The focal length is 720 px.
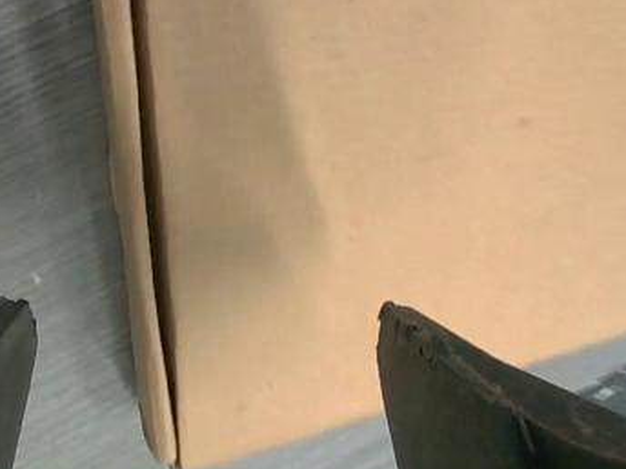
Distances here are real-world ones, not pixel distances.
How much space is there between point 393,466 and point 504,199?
0.141m

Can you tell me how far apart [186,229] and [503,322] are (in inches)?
4.40

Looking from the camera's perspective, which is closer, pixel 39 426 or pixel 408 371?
pixel 408 371

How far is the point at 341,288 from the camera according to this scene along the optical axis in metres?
0.190

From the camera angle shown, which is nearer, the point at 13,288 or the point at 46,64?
the point at 46,64

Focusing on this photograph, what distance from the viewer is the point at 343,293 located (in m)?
0.191

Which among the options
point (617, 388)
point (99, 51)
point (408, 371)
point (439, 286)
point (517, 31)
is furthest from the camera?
point (617, 388)

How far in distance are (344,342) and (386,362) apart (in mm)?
56

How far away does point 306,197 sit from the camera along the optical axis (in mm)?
171

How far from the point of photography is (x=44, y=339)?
19.4cm

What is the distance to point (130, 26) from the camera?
137mm

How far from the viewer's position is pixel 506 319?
22.7 cm

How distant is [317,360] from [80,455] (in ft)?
0.280

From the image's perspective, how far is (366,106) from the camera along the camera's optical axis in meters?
0.168

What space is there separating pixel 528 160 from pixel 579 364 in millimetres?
152

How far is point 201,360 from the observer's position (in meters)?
0.180

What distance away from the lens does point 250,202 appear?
0.542 ft

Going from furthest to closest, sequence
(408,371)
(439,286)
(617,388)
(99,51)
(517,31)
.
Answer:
(617,388) > (439,286) > (517,31) > (99,51) > (408,371)

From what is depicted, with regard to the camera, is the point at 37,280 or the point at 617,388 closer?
the point at 37,280

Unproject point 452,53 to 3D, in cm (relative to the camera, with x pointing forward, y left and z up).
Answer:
(17.2, -3.2, 4.2)

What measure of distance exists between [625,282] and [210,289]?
0.476 ft

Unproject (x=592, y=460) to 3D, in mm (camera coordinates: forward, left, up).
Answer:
(69, -25, -21)

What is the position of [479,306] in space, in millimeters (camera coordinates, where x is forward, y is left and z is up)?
(218, -48, -21)
